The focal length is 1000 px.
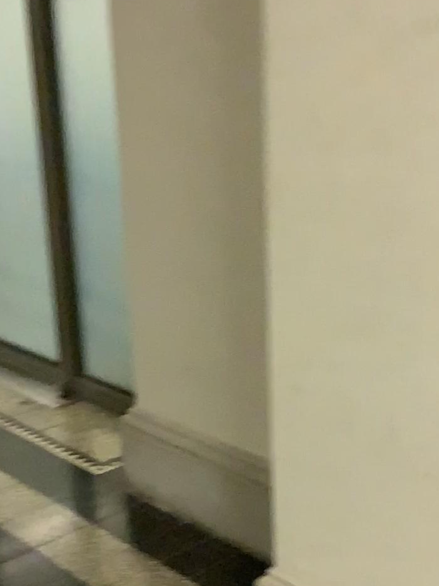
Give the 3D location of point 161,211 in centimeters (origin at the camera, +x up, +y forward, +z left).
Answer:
(22, 276, 16)

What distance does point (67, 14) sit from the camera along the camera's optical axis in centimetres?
357

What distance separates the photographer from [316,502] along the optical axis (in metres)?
1.97

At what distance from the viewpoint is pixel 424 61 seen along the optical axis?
157cm

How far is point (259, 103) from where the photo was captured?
6.24ft

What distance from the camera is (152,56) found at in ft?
8.69

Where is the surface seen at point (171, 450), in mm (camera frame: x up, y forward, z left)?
(-463, 2911, 142)

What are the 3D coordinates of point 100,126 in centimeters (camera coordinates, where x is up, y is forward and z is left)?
(59, 360, 42)

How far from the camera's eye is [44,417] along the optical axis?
368cm

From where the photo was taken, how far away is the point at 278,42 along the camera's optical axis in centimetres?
178

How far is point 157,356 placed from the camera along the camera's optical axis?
9.52 feet

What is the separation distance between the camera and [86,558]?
2708 millimetres

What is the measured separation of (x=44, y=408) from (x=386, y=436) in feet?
7.26
